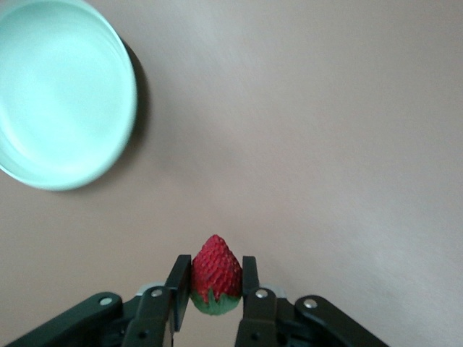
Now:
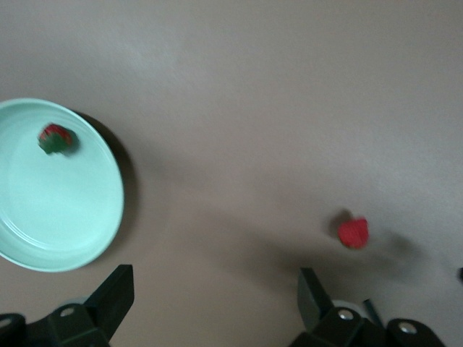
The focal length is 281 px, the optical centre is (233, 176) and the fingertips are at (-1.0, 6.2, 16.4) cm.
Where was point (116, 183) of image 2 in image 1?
[122, 125]
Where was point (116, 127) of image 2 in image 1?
[150, 70]
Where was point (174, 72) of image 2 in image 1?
[234, 48]
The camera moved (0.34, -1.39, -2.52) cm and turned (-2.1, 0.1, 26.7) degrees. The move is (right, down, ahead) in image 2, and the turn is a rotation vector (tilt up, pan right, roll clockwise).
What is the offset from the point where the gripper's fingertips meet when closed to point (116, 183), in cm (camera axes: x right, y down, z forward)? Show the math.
In image 1: (122, 125)
Lens distortion: small
Without the rotation = (122, 125) rotated by (2.1, -0.1, -26.7) degrees = (108, 170)
Parallax in y = 170 - 183 = -13 px
Pixels from centre = 170 - 176 = -6 px
Depth = (focal length · move down - pixels from centre · move ahead) / parallax = (281 · (-1.39) - (-6) · (-2.52)) / (-13) = (-390.59 - 15.12) / (-13) = -405.71 / (-13) = 31.2 cm
Right of the camera = (x - centre x) · depth / focal length = (116 - 233) · 31.2 / 281 = -13.0 cm
Down from the camera = (y - centre y) · depth / focal length = (183 - 176) · 31.2 / 281 = 0.8 cm
From the fingertips = (right, down, depth) - fingertips = (-13.0, 0.8, 31.2) - (-1.0, 6.2, 16.4) = (-12.0, -5.4, 14.8) cm
Between the fingers? no
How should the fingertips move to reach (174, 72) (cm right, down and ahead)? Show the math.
In image 1: (234, 48)
Lens distortion: small
Without the rotation = (234, 48) rotated by (2.1, -0.1, -26.7) degrees = (173, 49)
Parallax in y = 49 - 72 = -23 px
Pixels from centre = 49 - 176 = -127 px
Depth = (focal length · move down - pixels from centre · move ahead) / parallax = (281 · (-1.39) - (-127) · (-2.52)) / (-23) = (-390.59 - 320.04) / (-23) = -710.63 / (-23) = 30.9 cm
Right of the camera = (x - centre x) · depth / focal length = (174 - 233) · 30.9 / 281 = -6.5 cm
Down from the camera = (y - centre y) · depth / focal length = (72 - 176) · 30.9 / 281 = -11.4 cm
From the fingertips = (right, down, depth) - fingertips = (-6.5, -11.4, 30.9) - (-1.0, 6.2, 16.4) = (-5.5, -17.6, 14.5) cm
Between the fingers? no
